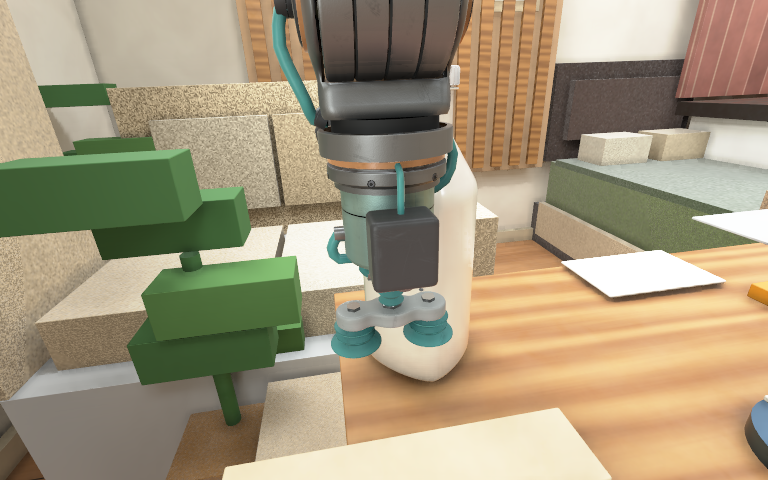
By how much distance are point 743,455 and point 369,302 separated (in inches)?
14.20

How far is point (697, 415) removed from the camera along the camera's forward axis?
35.4 cm

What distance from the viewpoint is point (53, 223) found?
21.50 inches

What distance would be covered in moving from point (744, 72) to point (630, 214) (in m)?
1.472

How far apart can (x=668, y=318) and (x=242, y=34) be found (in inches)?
84.13

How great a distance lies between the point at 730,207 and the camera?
4.688ft

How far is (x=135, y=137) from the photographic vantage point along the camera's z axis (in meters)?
1.423

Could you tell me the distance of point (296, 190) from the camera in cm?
158.6

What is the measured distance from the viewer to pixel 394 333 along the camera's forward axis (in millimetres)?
395

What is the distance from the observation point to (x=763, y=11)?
219.6cm

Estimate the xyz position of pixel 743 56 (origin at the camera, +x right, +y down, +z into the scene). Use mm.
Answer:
(2247, -1147, 2282)

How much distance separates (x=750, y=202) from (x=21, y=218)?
2.224 metres

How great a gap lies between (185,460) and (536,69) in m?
2.466

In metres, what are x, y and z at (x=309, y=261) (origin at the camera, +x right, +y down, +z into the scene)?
(-0.219, 0.063, 1.075)

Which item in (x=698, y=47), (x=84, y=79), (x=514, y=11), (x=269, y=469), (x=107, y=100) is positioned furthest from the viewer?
(x=698, y=47)

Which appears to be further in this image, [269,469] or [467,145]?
[467,145]

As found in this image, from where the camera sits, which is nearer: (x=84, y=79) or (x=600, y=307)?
(x=600, y=307)

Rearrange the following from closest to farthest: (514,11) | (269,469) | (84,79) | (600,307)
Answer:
(269,469), (600,307), (84,79), (514,11)

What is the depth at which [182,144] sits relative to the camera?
1.442m

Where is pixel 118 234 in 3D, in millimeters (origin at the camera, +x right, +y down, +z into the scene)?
(-497, -10, 683)

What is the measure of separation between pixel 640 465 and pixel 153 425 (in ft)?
3.318

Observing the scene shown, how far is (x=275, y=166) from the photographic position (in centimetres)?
155.3
